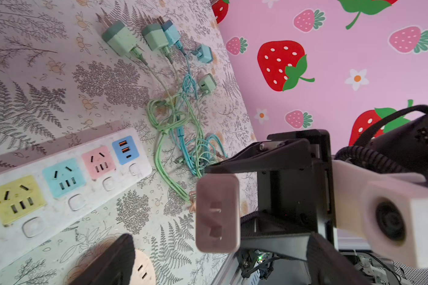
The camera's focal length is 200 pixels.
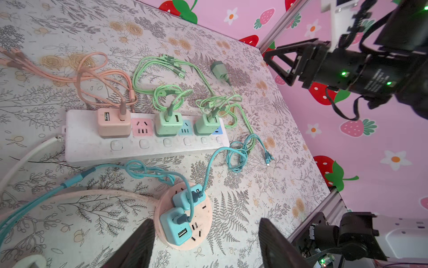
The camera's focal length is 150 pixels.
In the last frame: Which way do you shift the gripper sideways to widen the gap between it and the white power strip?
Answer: Right.
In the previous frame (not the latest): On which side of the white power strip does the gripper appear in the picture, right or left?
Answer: Right.
